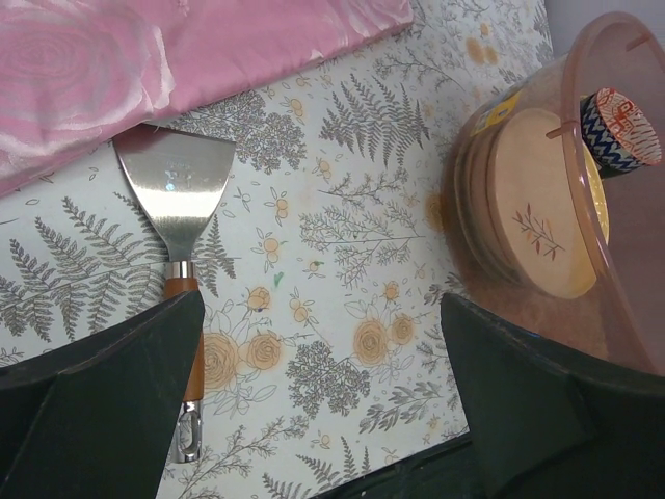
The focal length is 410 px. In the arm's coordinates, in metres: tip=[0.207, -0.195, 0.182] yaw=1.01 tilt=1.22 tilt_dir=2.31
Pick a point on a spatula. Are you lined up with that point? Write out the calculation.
Spatula: pixel (177, 171)
Going straight down, the gripper lands at: (179, 326)
Gap right in the image ~ -0.014 m
Gap up in the image ~ 0.107 m
Image right, in the arm's axes = (cos(yaw), sin(yaw)) = (cos(1.01), sin(1.01)) = (0.532, 0.847)
Image up, in the arm's axes = (-sin(yaw), cos(yaw)) = (-0.847, 0.532)
Move = gap right * image right + gap up * image up = -0.014 * (0.532, 0.847) + 0.107 * (-0.847, 0.532) = (-0.098, 0.045) m
New position = tip + move = (0.207, -0.195) + (-0.098, 0.045) = (0.109, -0.150) m
Distance to move = sqrt((-0.098)**2 + 0.045**2) = 0.108 m
Lined up (within 0.02 m)? 0.108 >= 0.02, so no
